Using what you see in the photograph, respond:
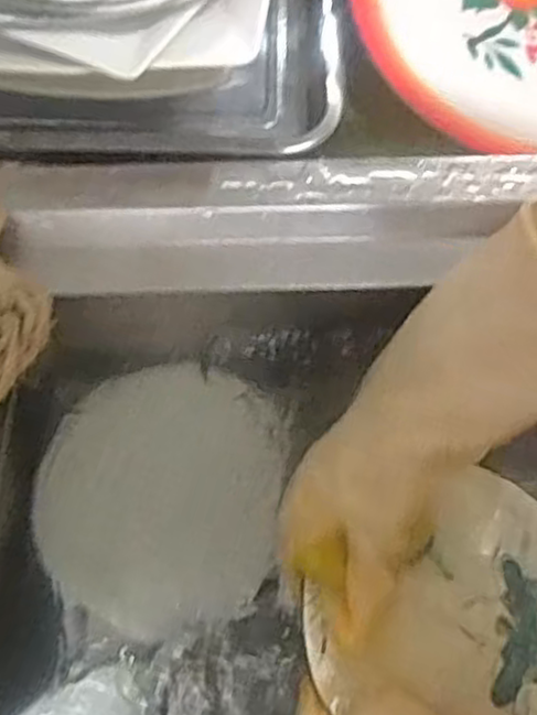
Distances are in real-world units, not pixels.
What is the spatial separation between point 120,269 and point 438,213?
17.2 centimetres

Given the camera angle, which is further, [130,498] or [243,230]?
[130,498]

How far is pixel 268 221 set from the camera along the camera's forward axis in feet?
1.343

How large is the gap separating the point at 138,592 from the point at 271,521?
97mm

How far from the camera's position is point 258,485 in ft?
1.572

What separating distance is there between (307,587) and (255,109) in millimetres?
295

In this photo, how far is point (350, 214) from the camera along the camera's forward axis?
1.343 feet

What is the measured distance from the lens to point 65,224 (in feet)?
1.356

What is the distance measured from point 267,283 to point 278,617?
0.614 feet

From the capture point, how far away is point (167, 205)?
0.412 meters

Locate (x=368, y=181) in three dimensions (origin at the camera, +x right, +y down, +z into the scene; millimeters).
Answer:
(54, -96, 408)

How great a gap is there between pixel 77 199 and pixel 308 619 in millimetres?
256

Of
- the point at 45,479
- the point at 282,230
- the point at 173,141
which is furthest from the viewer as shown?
the point at 45,479

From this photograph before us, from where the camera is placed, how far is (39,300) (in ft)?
1.318

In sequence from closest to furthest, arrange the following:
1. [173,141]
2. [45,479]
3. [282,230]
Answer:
[282,230], [173,141], [45,479]

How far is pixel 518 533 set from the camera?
1.517ft

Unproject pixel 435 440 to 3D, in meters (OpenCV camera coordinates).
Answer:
(0.079, 0.037, 0.380)

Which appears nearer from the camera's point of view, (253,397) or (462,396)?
(462,396)

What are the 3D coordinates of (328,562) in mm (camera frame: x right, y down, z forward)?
(32, 105, 438)

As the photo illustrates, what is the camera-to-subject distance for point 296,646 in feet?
1.479

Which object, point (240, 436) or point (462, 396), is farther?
point (240, 436)

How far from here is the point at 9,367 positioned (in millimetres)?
386

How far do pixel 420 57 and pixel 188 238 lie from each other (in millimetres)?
196
